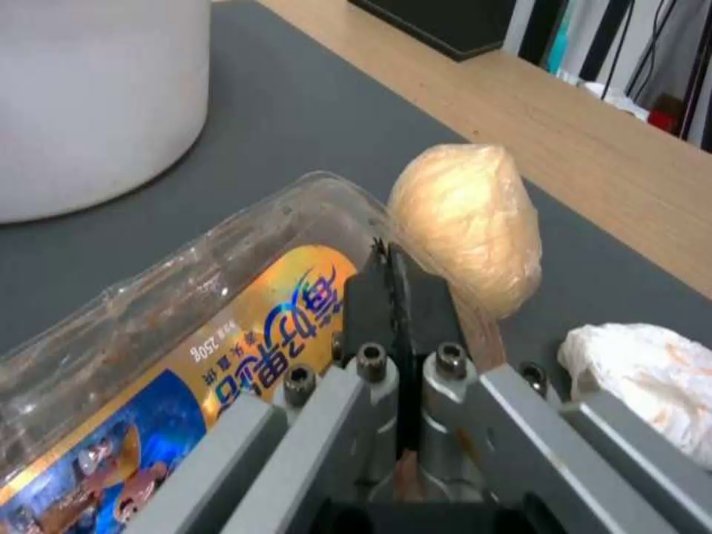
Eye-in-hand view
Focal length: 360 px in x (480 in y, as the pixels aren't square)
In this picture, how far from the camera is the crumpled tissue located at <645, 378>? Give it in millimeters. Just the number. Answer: 148
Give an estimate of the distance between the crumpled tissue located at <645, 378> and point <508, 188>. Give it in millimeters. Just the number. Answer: 81
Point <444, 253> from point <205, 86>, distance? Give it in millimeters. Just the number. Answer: 182
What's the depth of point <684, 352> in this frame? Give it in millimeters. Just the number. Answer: 152
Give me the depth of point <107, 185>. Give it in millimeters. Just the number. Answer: 197
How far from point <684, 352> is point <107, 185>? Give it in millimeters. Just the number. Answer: 286
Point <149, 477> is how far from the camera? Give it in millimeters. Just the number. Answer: 106
